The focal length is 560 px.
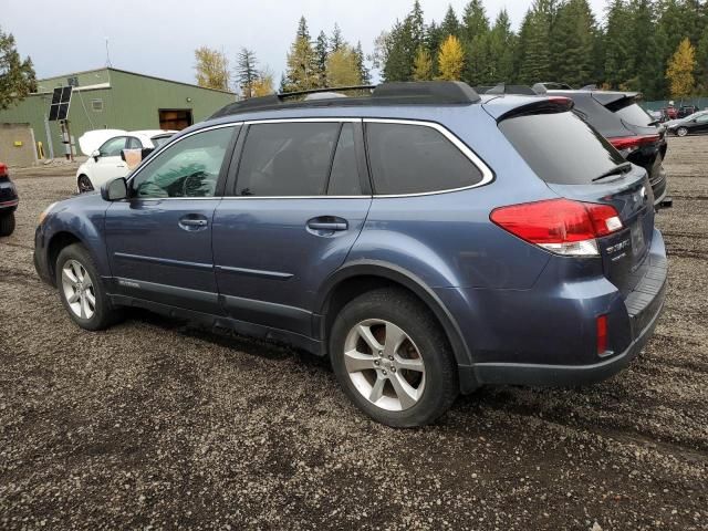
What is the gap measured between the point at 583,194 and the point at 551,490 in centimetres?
133

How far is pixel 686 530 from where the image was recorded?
86.4 inches

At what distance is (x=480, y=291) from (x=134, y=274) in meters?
2.74

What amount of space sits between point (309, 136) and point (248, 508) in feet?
6.61

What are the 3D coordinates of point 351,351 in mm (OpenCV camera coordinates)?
(-15, 477, 3094)

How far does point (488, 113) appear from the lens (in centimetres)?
274

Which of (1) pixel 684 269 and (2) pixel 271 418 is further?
(1) pixel 684 269

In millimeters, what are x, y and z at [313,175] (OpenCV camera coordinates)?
(-231, -516, 3184)

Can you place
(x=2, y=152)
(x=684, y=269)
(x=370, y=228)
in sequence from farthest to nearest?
1. (x=2, y=152)
2. (x=684, y=269)
3. (x=370, y=228)

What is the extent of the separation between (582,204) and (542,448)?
1.24m

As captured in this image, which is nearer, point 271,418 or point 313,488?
point 313,488

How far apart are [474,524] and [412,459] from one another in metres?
0.51

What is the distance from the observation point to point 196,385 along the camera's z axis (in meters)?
3.62

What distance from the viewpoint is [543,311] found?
2416mm

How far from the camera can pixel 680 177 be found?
12.5m

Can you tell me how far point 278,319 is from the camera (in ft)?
11.0

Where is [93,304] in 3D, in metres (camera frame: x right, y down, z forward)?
(-2.16, 0.33, 4.61)

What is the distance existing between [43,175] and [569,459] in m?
25.0

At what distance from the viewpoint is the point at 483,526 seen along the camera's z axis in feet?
7.50

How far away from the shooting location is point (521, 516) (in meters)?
2.33

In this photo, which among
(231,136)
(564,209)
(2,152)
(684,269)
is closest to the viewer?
(564,209)

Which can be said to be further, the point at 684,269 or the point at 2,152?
the point at 2,152

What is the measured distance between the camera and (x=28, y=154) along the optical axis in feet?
95.4
